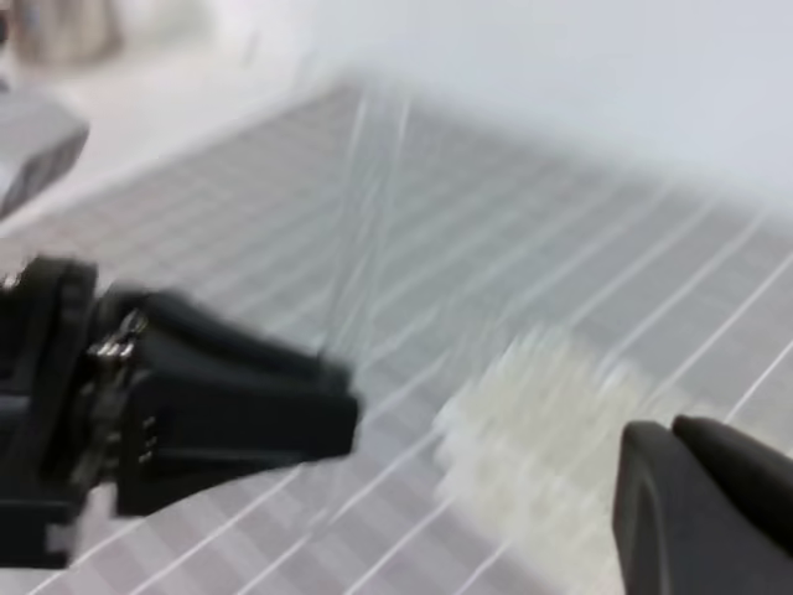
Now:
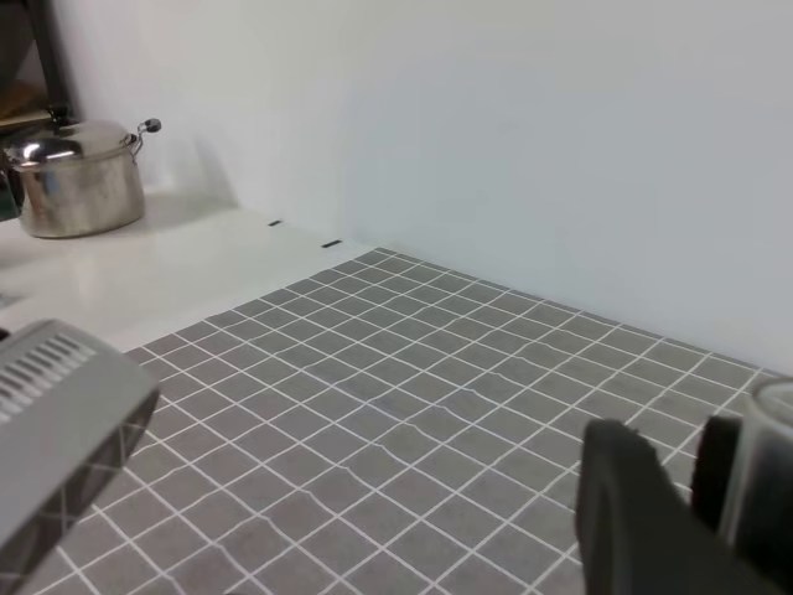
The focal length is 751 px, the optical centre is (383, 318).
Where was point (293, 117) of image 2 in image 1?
out of view
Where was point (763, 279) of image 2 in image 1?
[675, 110]
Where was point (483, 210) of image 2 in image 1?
[438, 41]
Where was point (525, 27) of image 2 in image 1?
out of view
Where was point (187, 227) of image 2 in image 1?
[165, 56]
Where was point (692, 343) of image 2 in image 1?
[614, 171]
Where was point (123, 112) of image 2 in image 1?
out of view
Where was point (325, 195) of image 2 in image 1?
[295, 24]
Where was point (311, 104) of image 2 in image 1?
out of view
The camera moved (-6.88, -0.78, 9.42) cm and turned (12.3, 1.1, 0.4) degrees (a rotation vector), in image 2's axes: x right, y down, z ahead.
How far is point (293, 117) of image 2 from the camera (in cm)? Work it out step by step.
In image 1: out of view, so can't triangulate
Depth by eye ~ 104.5 cm
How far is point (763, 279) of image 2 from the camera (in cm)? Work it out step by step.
In image 1: (675, 110)
Lens distortion: small
With the camera's turn undone = (675, 110) rotated by (-12.3, -1.1, -0.4) degrees = (648, 275)
Parallax in x = 648 - 763 = -115 px
Pixels from centre = 648 - 383 = 265 px
Depth = (focal length * move right - pixels from centre * move ahead) / parallax = (751 * (-6.88) - 265 * 9.42) / (-115) = (-5166.88 - 2496.3) / (-115) = -7663.18 / (-115) = 66.6 cm
